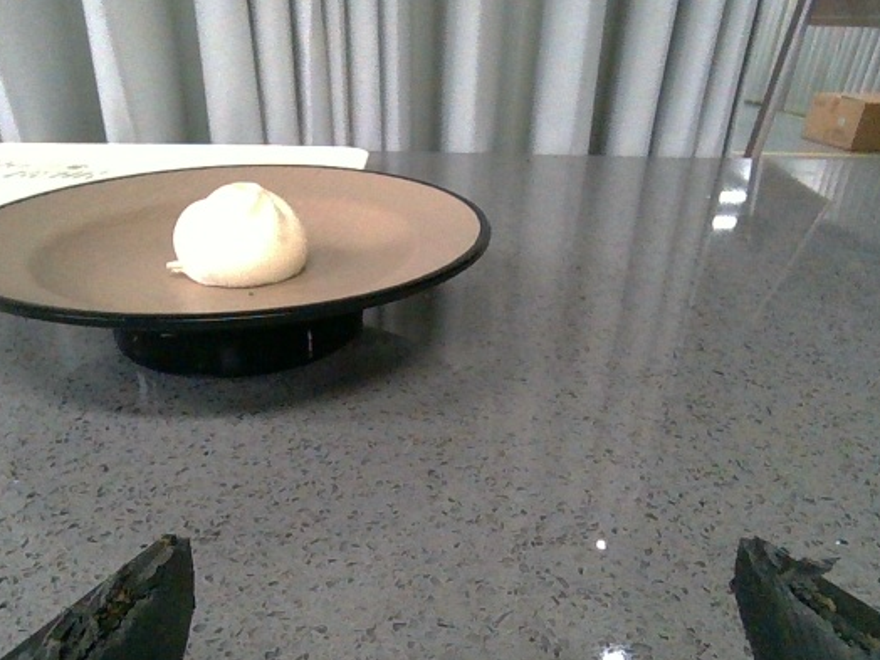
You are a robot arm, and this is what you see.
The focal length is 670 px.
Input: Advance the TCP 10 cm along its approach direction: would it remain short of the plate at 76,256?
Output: Yes
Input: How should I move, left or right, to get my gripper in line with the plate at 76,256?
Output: Left
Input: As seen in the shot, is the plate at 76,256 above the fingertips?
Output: Yes
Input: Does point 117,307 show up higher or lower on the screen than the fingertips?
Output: Higher
